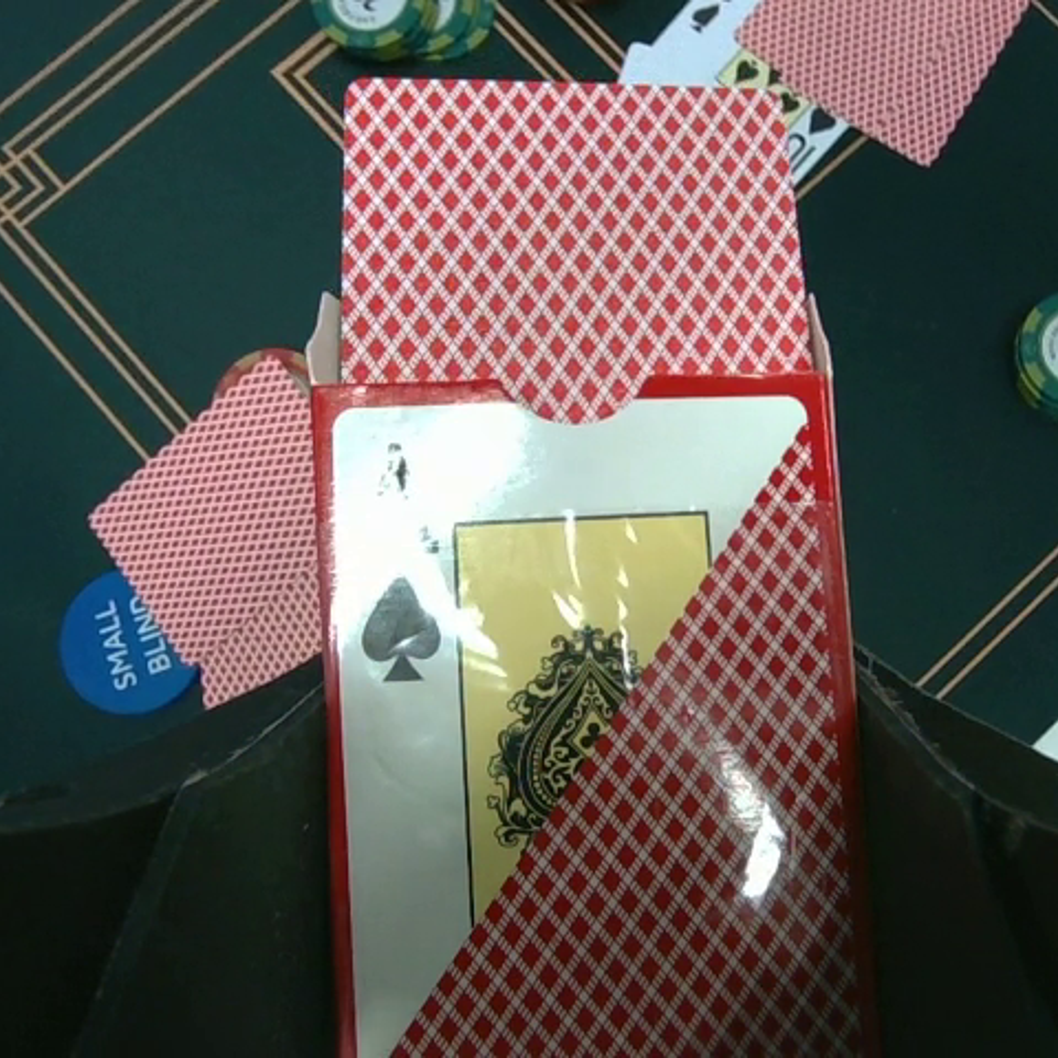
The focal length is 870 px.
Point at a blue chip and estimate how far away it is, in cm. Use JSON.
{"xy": [122, 662], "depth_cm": 28.4}
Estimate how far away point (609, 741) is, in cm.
10.2
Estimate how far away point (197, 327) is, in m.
0.300
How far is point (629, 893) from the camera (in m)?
0.100
